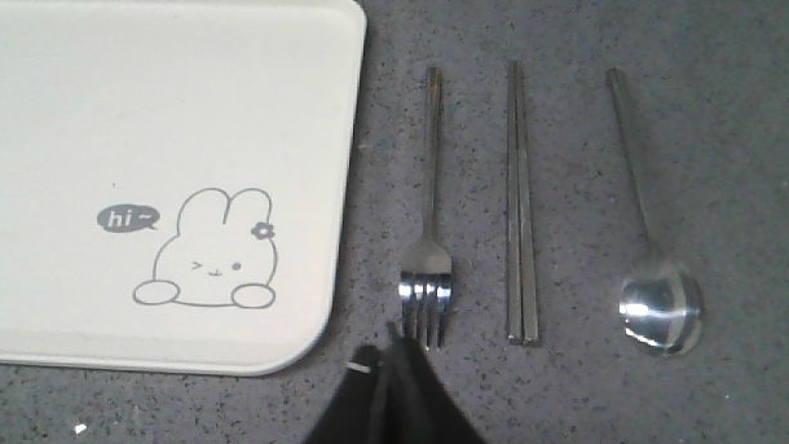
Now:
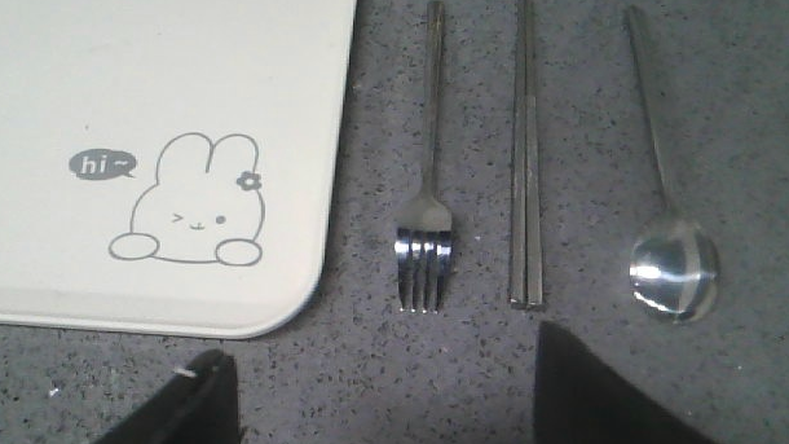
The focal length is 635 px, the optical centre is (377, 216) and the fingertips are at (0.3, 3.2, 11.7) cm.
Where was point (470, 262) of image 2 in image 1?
[469, 301]
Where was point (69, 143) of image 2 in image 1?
[97, 199]
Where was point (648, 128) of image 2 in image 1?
[632, 178]
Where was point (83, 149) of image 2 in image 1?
[110, 205]
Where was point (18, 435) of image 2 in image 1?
out of view
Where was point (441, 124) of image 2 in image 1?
[440, 177]
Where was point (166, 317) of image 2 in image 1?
[185, 357]
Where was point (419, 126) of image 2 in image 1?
[419, 178]
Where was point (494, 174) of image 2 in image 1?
[490, 220]
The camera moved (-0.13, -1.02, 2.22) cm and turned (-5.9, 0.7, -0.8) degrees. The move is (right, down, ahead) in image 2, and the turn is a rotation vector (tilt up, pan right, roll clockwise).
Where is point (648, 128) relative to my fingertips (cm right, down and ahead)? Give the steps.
Same point in image 1: (632, 178)
Lens distortion: small
With the camera's turn undone = (632, 178) rotated by (5.9, -0.7, 0.8) degrees = (627, 116)
Parallax in x = 627 − 648 = -21 px
Pixels from centre = 627 − 377 = 250 px
Depth = (focal length × move right − pixels from centre × move ahead) ÷ parallax = (635 × (-0.13) − 250 × 2.22) ÷ (-21) = (-82.55 − 555) ÷ (-21) = -637.55 ÷ (-21) = 30.4 cm
Right of the camera = (x − centre x) × depth ÷ focal length = (648 − 377) × 30.4 ÷ 635 = 13.0 cm
Down from the camera = (y − centre y) × depth ÷ focal length = (128 − 216) × 30.4 ÷ 635 = -4.2 cm
Offset = (right, down, depth) − fingertips = (13.0, -4.2, 30.4) − (0.3, 3.2, 11.7) = (12.7, -7.4, 18.7) cm
Would closing now pinch that exact spot? no
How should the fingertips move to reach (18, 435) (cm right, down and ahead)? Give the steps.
Same point in image 1: out of view, so can't triangulate
Estimated depth ≈ 24.7 cm
Right of the camera ≈ -13.8 cm
Down from the camera ≈ 8.4 cm
Offset = (right, down, depth) − fingertips = (-13.8, 8.4, 24.7) − (0.3, 3.2, 11.7) = (-14.1, 5.2, 13.0) cm
Would closing now pinch that exact spot? no
